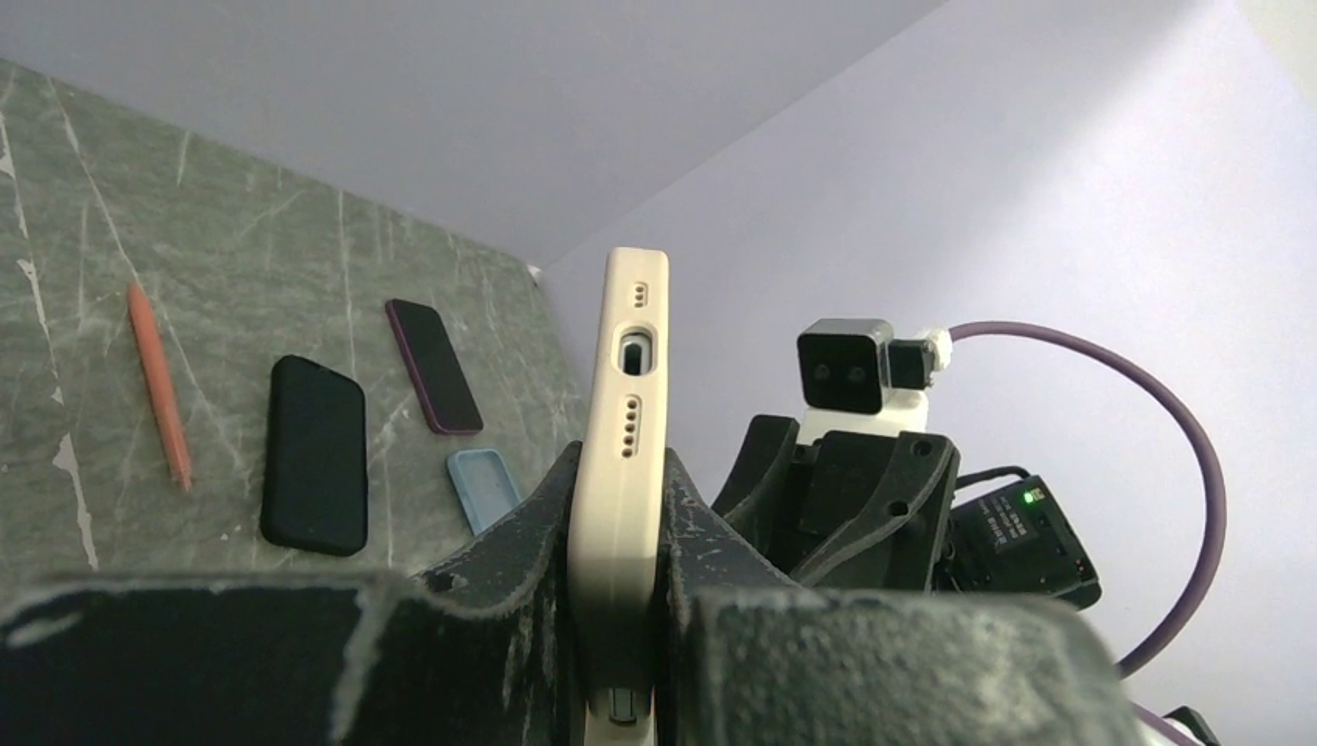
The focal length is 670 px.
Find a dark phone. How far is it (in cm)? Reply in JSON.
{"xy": [312, 504], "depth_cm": 46.2}
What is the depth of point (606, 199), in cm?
92.5
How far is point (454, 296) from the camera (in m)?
0.768
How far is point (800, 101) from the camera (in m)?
0.894
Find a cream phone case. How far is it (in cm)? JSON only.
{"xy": [618, 474], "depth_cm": 9.5}
